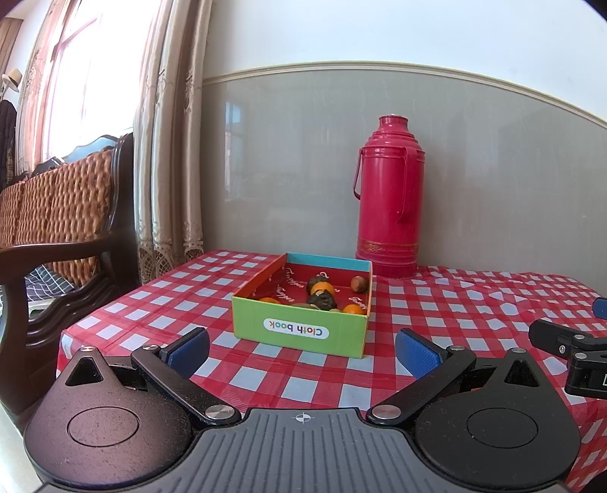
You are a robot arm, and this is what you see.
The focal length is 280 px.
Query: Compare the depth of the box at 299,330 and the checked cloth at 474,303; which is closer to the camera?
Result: That's the box.
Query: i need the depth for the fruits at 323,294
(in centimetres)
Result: 41.9 cm.
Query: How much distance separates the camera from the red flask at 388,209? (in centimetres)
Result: Estimated at 56.4 cm.
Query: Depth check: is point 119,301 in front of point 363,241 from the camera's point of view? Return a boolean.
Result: True
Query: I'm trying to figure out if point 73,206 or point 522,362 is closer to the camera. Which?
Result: Looks like point 522,362.
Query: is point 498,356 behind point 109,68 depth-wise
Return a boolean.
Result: False
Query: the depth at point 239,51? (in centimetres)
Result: Roughly 70.2 cm from the viewpoint.
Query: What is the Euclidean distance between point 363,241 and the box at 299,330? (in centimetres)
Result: Approximately 35.4 cm.
